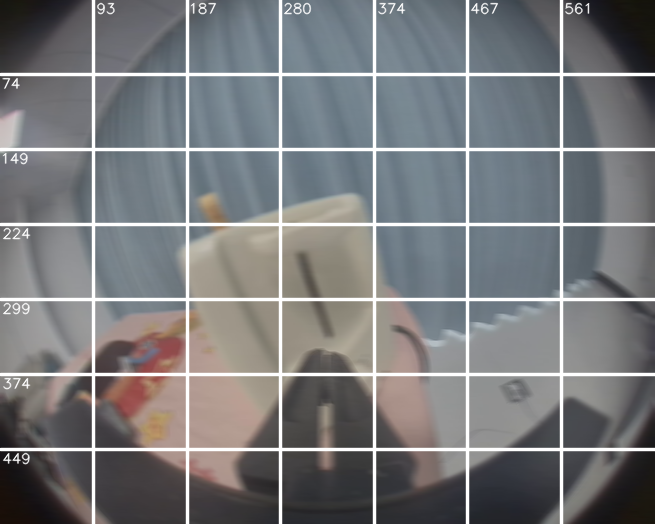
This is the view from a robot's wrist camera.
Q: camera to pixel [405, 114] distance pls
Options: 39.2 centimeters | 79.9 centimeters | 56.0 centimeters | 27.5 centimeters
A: 56.0 centimeters
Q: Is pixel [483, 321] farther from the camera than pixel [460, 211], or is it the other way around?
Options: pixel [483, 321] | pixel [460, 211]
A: pixel [483, 321]
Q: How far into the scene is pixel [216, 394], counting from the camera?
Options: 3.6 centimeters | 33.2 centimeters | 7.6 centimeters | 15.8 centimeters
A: 15.8 centimeters
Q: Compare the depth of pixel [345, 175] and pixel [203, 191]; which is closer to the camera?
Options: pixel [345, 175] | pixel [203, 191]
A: pixel [345, 175]
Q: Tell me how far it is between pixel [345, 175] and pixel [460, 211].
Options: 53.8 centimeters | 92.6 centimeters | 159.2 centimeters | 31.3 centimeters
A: 53.8 centimeters
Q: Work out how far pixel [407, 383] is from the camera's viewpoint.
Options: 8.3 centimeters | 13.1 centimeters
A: 13.1 centimeters
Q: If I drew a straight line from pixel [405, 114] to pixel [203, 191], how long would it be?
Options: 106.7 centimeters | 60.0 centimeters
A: 106.7 centimeters
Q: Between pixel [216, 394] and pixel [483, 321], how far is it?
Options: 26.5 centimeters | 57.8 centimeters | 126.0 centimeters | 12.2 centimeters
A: 126.0 centimeters
